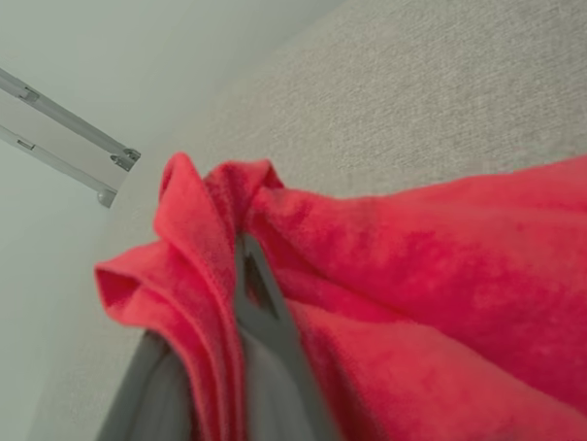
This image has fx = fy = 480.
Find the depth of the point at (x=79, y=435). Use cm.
36.4 centimetres
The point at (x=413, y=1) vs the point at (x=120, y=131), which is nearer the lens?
The point at (x=413, y=1)
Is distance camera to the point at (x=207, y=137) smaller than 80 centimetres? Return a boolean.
True
